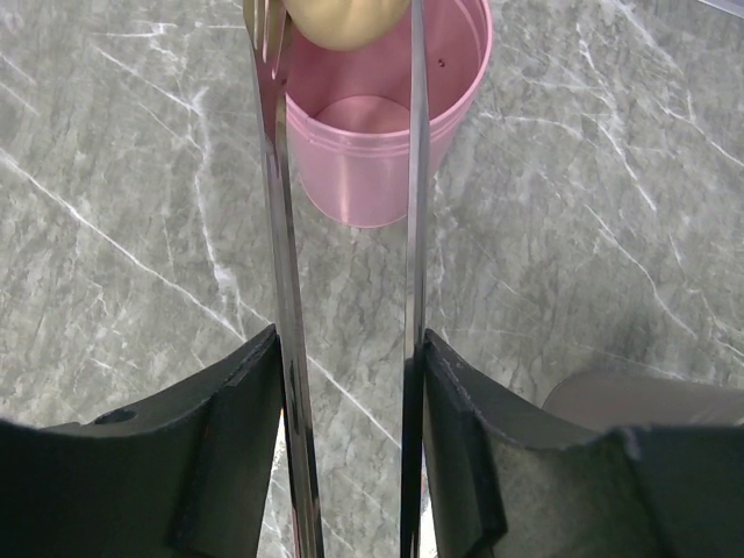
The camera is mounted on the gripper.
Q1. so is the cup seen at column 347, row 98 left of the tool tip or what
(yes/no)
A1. Yes.

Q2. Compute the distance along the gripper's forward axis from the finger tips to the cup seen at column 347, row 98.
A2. About 25.2 centimetres.

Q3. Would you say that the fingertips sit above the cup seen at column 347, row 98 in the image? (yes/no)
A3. No.

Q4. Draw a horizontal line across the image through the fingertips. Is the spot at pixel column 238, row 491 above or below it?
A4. Below.

